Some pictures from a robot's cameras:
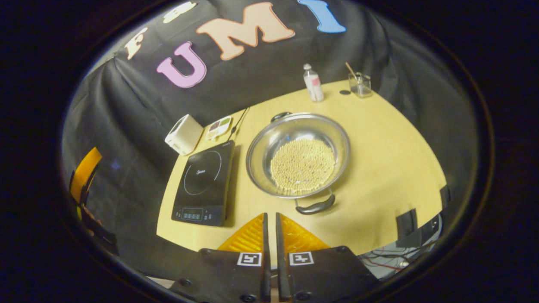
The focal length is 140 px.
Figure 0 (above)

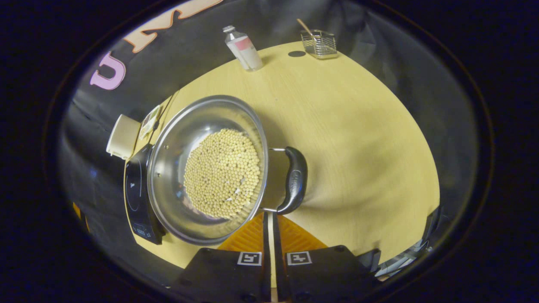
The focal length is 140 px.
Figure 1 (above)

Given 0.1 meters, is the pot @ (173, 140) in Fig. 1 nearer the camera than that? No
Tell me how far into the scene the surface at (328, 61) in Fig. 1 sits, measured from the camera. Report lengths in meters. 0.304 meters
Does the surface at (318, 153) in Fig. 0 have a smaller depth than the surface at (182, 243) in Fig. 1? No
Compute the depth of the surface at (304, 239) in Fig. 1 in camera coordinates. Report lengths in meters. 0.083 meters
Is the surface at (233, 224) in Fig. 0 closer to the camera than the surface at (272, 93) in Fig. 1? No
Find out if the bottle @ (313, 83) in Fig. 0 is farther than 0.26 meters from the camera Yes
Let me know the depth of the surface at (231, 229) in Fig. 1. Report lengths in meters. 0.176 meters
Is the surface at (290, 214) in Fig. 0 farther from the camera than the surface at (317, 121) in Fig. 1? Yes
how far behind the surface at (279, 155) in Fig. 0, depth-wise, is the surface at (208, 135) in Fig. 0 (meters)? 0.305 meters
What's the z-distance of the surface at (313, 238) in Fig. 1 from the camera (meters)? 0.083 meters
